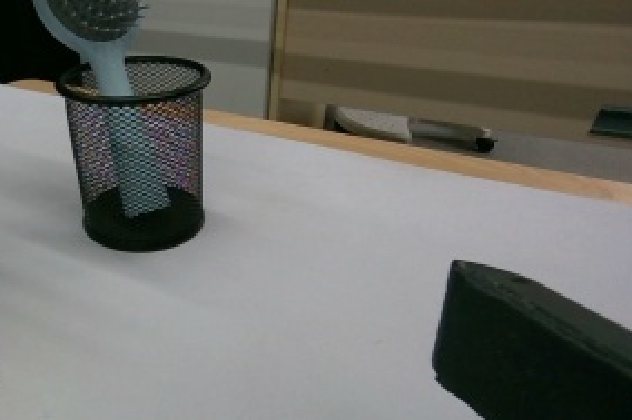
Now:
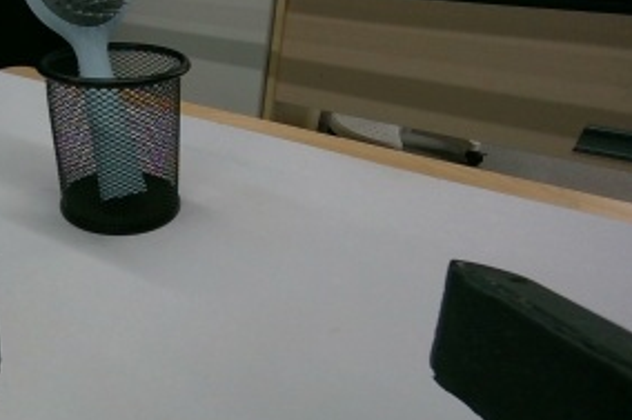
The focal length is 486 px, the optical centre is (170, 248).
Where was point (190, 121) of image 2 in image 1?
[208, 130]
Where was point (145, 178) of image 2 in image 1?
[170, 194]
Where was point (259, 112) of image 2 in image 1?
[265, 111]
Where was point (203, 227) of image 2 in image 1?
[229, 239]
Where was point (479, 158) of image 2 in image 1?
[490, 145]
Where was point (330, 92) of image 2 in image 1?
[336, 86]
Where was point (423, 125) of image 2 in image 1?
[432, 114]
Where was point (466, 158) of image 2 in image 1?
[477, 145]
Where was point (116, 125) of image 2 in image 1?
[140, 142]
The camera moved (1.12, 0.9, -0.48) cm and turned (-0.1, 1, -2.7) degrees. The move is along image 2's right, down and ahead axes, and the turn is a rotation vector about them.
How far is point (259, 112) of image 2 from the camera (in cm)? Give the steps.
Same point in image 1: (265, 111)
Lens distortion: small
Corrected for the turn = (265, 111) rotated by (0.1, -1, 2.7) degrees = (263, 115)
Disparity in x = 263 - 259 = 4 px, too small to triangulate
Depth by eye ≈ 155.3 cm
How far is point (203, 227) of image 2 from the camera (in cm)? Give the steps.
Same point in image 1: (229, 239)
Lens distortion: small
Corrected for the turn = (229, 239) rotated by (0.1, -1, 2.7) degrees = (221, 241)
Disparity in x = 221 - 203 = 18 px
Pixels from centre = 221 - 170 = 51 px
Depth = (focal length * move right - pixels from centre * move ahead) / disparity = (486 * 1.12 - 51 * (-0.48)) / 18 = (544.32 - (-24.48)) / 18 = 568.8 / 18 = 31.6 cm
